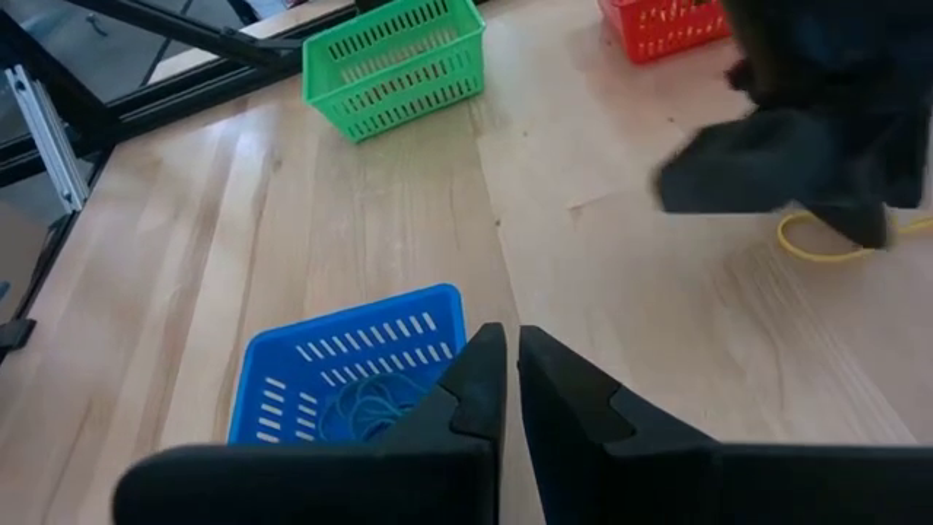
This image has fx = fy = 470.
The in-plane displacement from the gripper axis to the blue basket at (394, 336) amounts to 1.9 inches to the left and 2.5 inches down.
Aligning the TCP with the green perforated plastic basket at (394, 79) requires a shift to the left.
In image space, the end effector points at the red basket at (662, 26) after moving up.
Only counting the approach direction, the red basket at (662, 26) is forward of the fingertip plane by 10.9 inches.
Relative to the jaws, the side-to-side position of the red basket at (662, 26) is 5.0 inches to the right.
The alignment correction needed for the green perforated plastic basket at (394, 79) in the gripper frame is 2.7 inches to the left and 2.4 inches up.
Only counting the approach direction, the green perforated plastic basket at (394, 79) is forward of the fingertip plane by 11.7 inches.
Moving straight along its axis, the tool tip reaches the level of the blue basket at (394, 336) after 4.6 inches.
